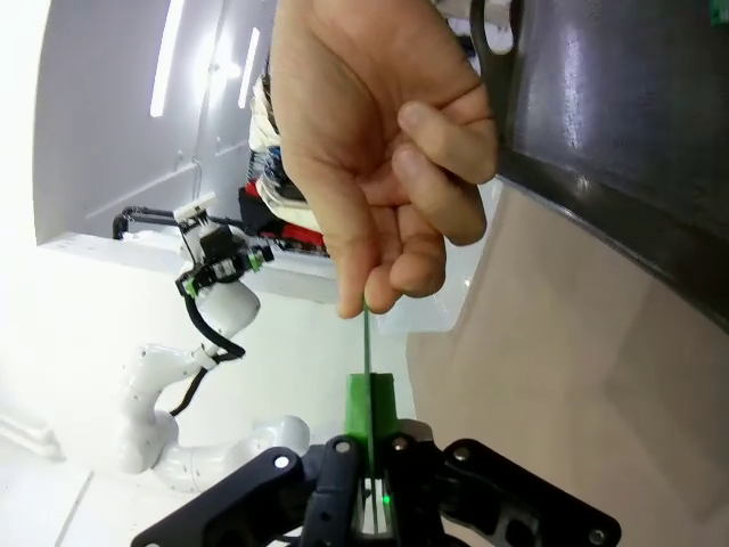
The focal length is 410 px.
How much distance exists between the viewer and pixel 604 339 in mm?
249

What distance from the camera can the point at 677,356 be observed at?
178 mm

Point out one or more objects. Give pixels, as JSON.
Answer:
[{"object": "PCB", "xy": [367, 335]}]

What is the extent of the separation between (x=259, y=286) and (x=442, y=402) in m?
1.415

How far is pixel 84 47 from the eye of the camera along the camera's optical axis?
1579 mm

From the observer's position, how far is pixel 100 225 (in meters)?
2.318

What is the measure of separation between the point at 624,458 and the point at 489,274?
308mm

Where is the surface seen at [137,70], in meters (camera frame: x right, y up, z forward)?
(-1.558, 1.451, 2.235)

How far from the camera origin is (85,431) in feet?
7.399

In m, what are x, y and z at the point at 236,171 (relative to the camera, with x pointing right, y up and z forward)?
(-1.785, 1.537, 5.347)

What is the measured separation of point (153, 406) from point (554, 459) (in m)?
0.795

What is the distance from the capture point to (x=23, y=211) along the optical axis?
1.582 meters

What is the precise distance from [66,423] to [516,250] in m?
3.079

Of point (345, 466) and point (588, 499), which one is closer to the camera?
point (345, 466)

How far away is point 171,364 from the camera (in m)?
0.767

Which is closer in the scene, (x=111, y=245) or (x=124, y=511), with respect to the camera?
(x=111, y=245)

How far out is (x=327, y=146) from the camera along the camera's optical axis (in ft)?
0.575

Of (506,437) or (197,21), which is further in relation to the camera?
(197,21)
